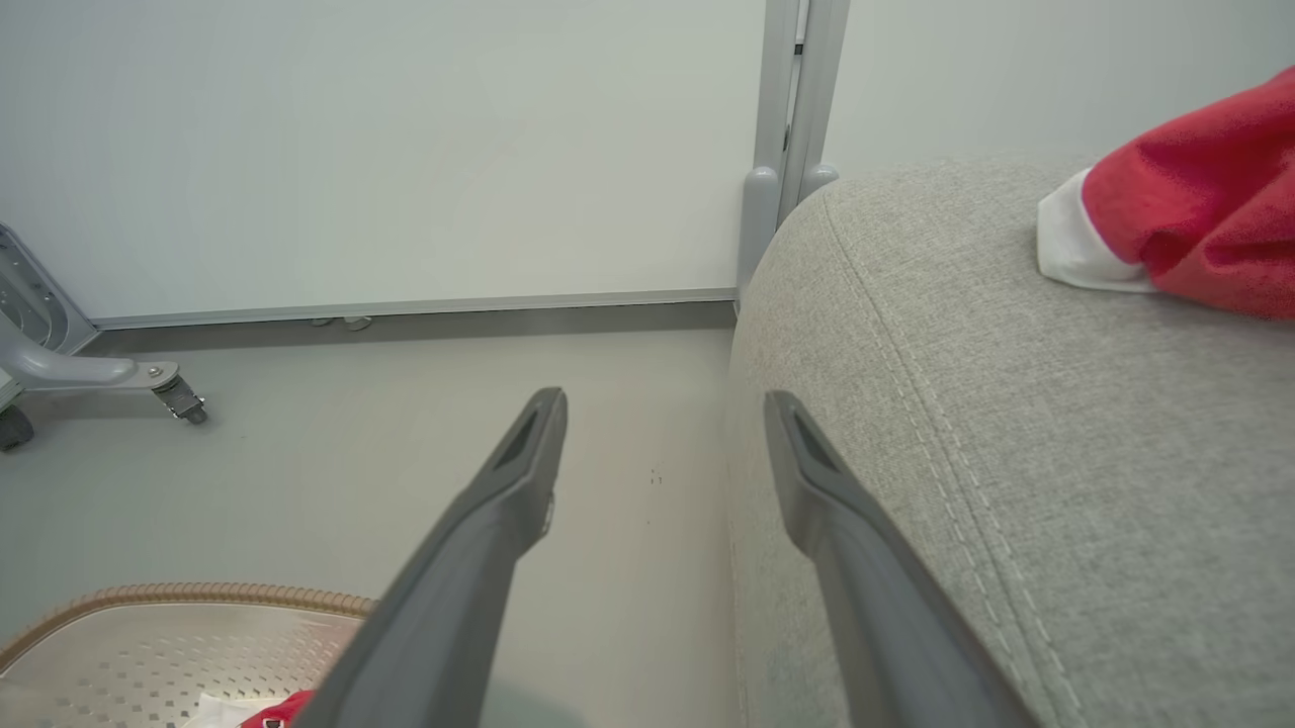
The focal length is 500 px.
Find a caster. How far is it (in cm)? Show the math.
Position in the image: (177, 395)
Edge pixels: (165, 384), (203, 422)
Size in pixels = √((203 - 165)² + (422 - 384)²) = 54 px
Actual size ≈ 6.2 cm
Depth = focal length · actual size / size in pixels = 500 · 6.2 / 54 = 57.4 cm
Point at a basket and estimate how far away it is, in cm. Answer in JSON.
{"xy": [146, 645], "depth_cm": 31.4}
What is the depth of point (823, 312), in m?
0.221
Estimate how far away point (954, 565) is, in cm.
12.4
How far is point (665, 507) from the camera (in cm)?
49.6
